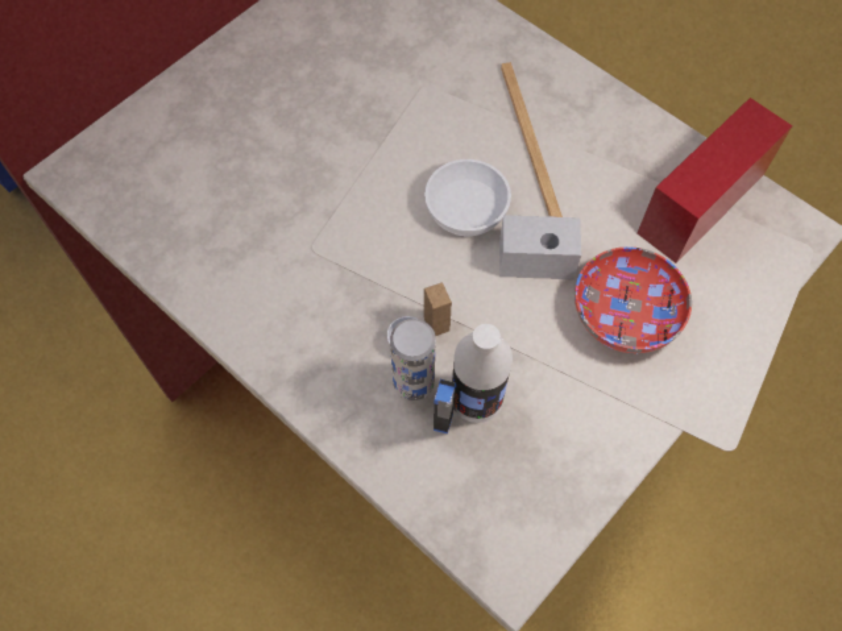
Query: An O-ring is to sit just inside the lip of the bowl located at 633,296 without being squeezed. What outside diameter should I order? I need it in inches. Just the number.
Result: 5.6
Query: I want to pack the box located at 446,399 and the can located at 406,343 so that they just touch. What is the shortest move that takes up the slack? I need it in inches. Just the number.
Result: 0.9
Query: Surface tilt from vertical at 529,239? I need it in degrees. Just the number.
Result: 90
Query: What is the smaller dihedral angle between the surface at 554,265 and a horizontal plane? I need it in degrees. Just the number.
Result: 90
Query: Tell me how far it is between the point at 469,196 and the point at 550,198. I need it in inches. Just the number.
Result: 4.4
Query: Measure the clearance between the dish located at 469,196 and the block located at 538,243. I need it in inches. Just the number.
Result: 0.4
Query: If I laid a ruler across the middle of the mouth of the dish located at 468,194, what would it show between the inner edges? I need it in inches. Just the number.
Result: 4.4
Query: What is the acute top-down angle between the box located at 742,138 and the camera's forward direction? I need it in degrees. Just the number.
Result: 45
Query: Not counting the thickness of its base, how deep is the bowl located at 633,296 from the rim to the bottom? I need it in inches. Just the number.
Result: 1.7
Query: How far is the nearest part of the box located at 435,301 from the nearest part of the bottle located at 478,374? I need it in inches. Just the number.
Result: 2.6
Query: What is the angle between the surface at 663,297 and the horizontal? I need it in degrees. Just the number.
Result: 35
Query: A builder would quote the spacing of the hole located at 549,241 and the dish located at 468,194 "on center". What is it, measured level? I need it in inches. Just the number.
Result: 5.5
